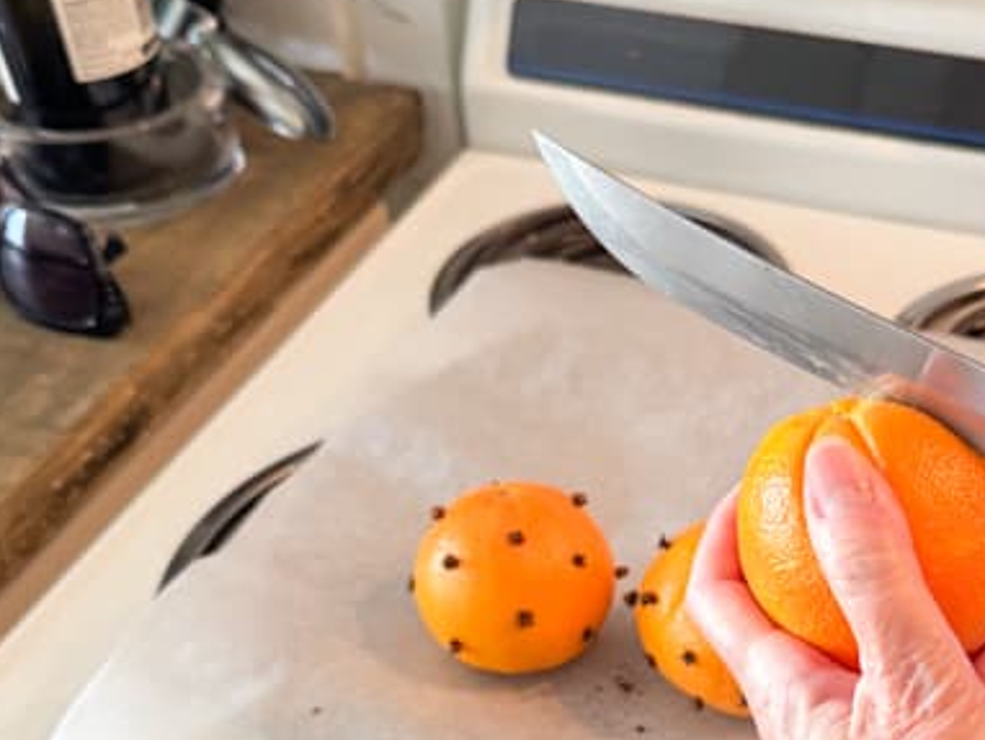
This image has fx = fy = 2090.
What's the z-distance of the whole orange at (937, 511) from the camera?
61.1 centimeters or so.
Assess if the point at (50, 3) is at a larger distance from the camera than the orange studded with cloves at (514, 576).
yes
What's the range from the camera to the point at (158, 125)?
Around 90.5 centimeters.
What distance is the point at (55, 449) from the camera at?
77.9 centimeters, roughly.
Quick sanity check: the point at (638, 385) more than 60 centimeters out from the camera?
yes
